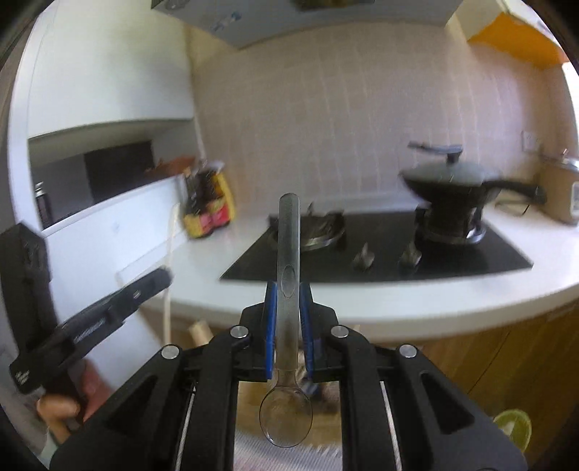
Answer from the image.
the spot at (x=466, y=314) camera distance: 0.244 metres
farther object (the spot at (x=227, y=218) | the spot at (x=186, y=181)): the spot at (x=227, y=218)
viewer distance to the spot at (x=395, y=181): 0.747 metres
